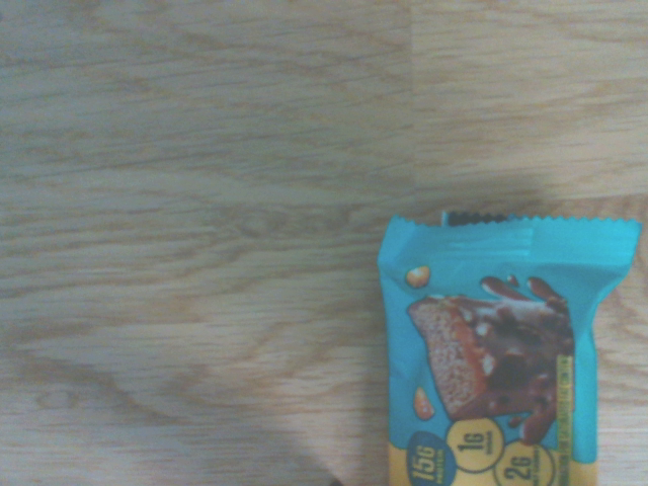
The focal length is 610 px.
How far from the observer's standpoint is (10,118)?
5.81 inches

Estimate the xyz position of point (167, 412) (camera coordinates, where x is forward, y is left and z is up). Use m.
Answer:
(0.146, 0.037, -0.042)

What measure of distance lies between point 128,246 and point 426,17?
0.303ft

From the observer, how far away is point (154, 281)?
5.80 inches

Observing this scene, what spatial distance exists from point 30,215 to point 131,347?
0.039 metres

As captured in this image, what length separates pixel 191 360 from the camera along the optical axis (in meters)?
0.147

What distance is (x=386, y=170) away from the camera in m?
0.152

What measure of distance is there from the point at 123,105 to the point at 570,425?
0.125 meters

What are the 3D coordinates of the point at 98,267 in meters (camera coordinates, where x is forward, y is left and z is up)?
(0.147, 0.054, -0.007)

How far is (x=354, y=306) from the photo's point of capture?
0.150 meters

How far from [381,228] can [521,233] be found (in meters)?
0.033

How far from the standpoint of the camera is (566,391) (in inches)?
5.21

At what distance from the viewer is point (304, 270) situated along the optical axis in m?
0.150

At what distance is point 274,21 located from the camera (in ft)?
0.499

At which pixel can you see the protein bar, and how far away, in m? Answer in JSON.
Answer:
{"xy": [500, 365], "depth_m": 0.133}
